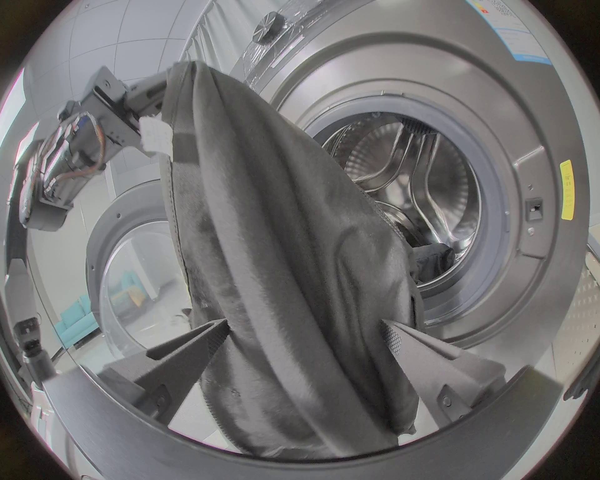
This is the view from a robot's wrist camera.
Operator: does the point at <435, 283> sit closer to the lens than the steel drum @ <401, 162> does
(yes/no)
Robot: yes
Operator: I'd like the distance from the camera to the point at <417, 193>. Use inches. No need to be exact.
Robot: 14 in
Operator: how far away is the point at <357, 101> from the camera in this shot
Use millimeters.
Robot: 133 mm
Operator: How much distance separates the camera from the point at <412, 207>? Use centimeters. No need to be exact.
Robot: 37 cm
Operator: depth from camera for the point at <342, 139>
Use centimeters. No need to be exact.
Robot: 44 cm
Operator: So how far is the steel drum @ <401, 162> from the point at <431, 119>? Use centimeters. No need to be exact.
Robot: 30 cm
